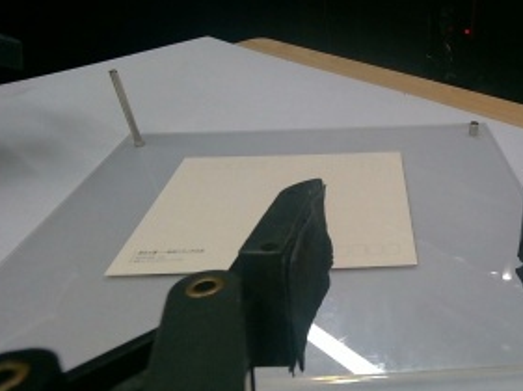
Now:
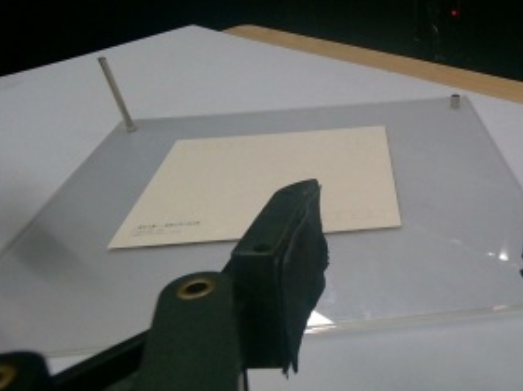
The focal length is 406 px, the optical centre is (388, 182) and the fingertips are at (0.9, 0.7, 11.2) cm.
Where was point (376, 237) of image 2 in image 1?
[391, 275]
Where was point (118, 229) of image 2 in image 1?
[117, 255]
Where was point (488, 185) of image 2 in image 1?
[509, 222]
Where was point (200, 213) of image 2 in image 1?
[204, 239]
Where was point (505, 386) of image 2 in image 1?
out of view
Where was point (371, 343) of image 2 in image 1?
out of view
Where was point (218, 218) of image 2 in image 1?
[223, 246]
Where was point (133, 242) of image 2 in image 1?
[132, 270]
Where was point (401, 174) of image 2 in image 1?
[417, 205]
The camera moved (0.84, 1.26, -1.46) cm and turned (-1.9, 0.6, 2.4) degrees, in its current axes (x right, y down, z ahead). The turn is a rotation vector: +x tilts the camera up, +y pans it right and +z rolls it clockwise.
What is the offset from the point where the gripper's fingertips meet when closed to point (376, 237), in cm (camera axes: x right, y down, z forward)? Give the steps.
Match in image 1: (391, 275)
Lens distortion: small
Without the rotation = (391, 275) rotated by (1.9, -0.6, -2.4) degrees = (390, 261)
Disparity in y = 261 - 237 = 24 px
Pixels from centre = 261 - 182 = 79 px
Depth = (focal length × move down - pixels from centre × move ahead) / disparity = (406 × 1.26 - 79 × (-1.46)) / 24 = (511.56 - (-115.34)) / 24 = 626.9 / 24 = 26.1 cm
Right of the camera = (x - centre x) × depth / focal length = (376 - 388) × 26.1 / 406 = -0.8 cm
Down from the camera = (y - centre y) × depth / focal length = (237 - 182) × 26.1 / 406 = 3.5 cm
From the fingertips = (right, down, depth) - fingertips = (-0.8, 3.5, 26.1) - (0.9, 0.7, 11.2) = (-1.7, 2.8, 14.9) cm
Is that point where the fingertips would close? no
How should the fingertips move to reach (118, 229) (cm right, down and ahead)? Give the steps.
Match in image 1: (117, 255)
Lens distortion: small
Without the rotation = (117, 255) rotated by (1.9, -0.6, -2.4) degrees = (115, 253)
Disparity in y = 253 - 229 = 24 px
Pixels from centre = 253 - 182 = 71 px
Depth = (focal length × move down - pixels from centre × move ahead) / disparity = (406 × 1.26 - 71 × (-1.46)) / 24 = (511.56 - (-103.66)) / 24 = 615.22 / 24 = 25.6 cm
Right of the camera ≈ -17.2 cm
Down from the camera ≈ 3.1 cm
From the fingertips = (right, down, depth) - fingertips = (-17.2, 3.1, 25.6) - (0.9, 0.7, 11.2) = (-18.1, 2.4, 14.4) cm
Is that point where the fingertips would close? no
